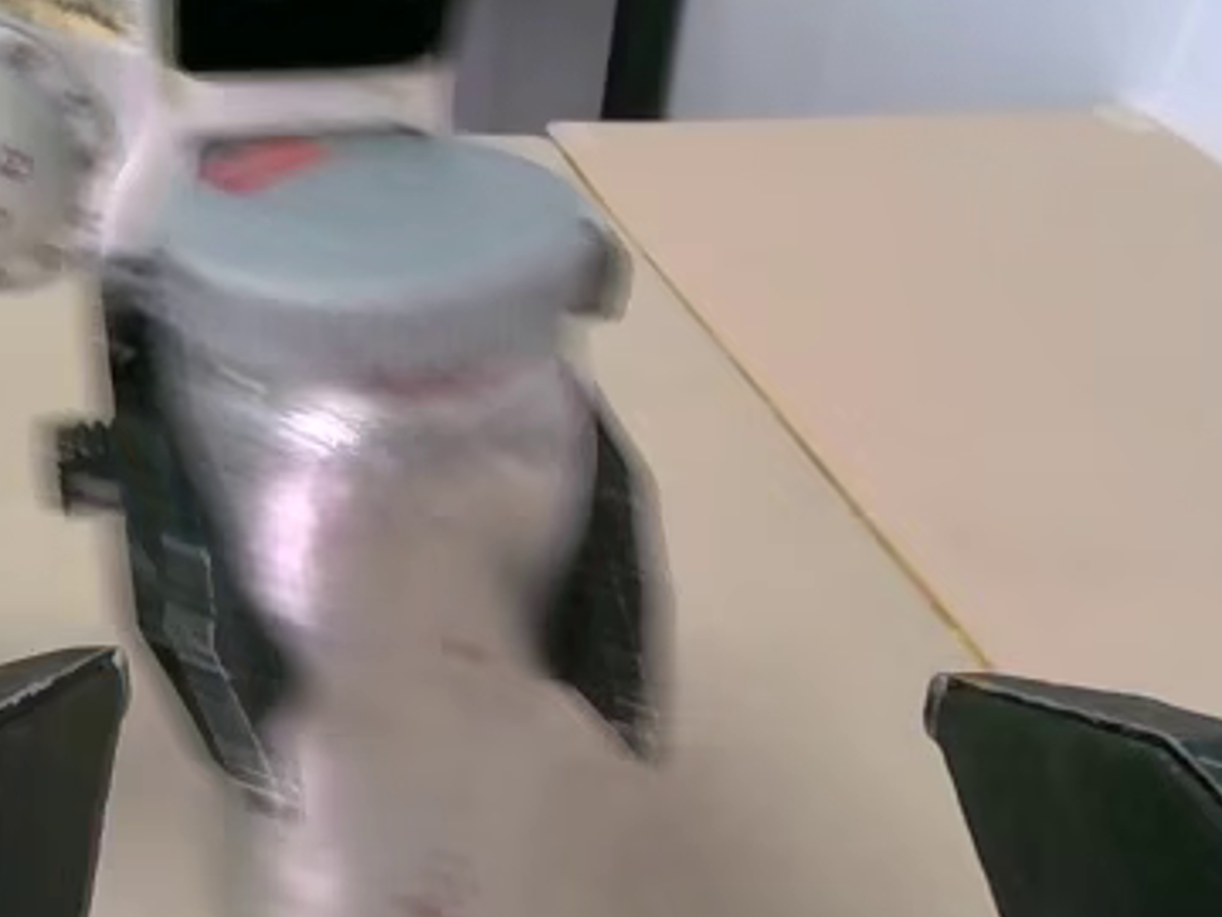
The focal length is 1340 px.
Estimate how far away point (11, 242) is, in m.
0.257
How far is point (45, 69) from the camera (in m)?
0.244
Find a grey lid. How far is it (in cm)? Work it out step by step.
Pixel: (347, 256)
Edges: (157, 256), (616, 256)
Apparent span = 616 - 157 = 459 px
True span ~ 5.1 cm
Distance from the camera = focal length * true span / apparent span = 1340 * 5.1 / 459 = 14.9 cm
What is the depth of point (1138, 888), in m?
0.078
